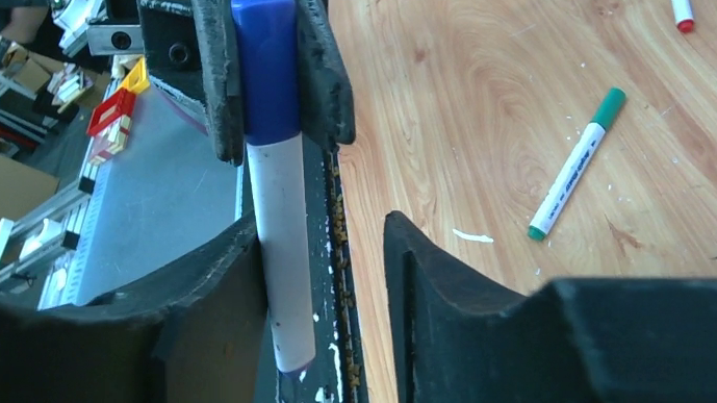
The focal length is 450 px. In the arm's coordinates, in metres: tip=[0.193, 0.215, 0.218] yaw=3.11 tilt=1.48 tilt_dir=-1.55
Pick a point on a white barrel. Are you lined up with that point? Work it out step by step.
White barrel: pixel (282, 260)
Spot straight below the gripper: (508, 337)
Error right in the picture ≈ 0.007 m (measured in the arm's xy plane; from this camera angle, the point appears left of the landing spot)
Error up in the picture ≈ -0.026 m (measured in the arm's xy plane; from this camera angle, the point appears above the landing spot)
Picture right, in the arm's axes = (cos(yaw), sin(yaw)) = (cos(3.11), sin(3.11)) = (-1.000, 0.032)
Picture up, in the arm's axes = (-sin(yaw), cos(yaw)) = (-0.032, -1.000)
Move = error right × picture right + error up × picture up = 0.007 × (-1.000, 0.032) + (-0.026) × (-0.032, -1.000) = (-0.006, 0.026) m
New position = tip + move = (0.193, 0.215) + (-0.006, 0.026) = (0.187, 0.241) m
Distance to move = √((-0.006)² + 0.026²) = 0.027 m
Lined up (within 0.02 m)? 0.027 ≥ 0.02, so no
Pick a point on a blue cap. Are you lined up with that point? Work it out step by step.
Blue cap: pixel (266, 72)
Spot straight below the gripper: (508, 337)
Error right in the picture ≈ 0.031 m (measured in the arm's xy plane; from this camera angle, the point appears left of the landing spot)
Error up in the picture ≈ -0.005 m (measured in the arm's xy plane; from this camera angle, the point appears above the landing spot)
Picture right, in the arm's axes = (cos(yaw), sin(yaw)) = (cos(3.11), sin(3.11)) = (-1.000, 0.032)
Picture up, in the arm's axes = (-sin(yaw), cos(yaw)) = (-0.032, -1.000)
Move = error right × picture right + error up × picture up = 0.031 × (-1.000, 0.032) + (-0.005) × (-0.032, -1.000) = (-0.031, 0.006) m
New position = tip + move = (0.193, 0.215) + (-0.031, 0.006) = (0.162, 0.221) m
Distance to move = √((-0.031)² + 0.006²) = 0.032 m
Lined up (within 0.02 m)? 0.032 ≥ 0.02, so no
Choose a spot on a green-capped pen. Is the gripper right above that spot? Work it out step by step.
Green-capped pen: pixel (575, 165)
Spot straight below the gripper: (508, 337)
Error right in the picture ≈ 0.073 m
Error up in the picture ≈ 0.102 m
Picture right, in the arm's axes = (cos(yaw), sin(yaw)) = (cos(3.11), sin(3.11)) = (-1.000, 0.032)
Picture up, in the arm's axes = (-sin(yaw), cos(yaw)) = (-0.032, -1.000)
Move = error right × picture right + error up × picture up = 0.073 × (-1.000, 0.032) + 0.102 × (-0.032, -1.000) = (-0.076, -0.100) m
New position = tip + move = (0.193, 0.215) + (-0.076, -0.100) = (0.117, 0.115) m
Distance to move = √((-0.076)² + (-0.100)²) = 0.126 m
Lined up (within 0.02 m)? 0.126 ≥ 0.02, so no
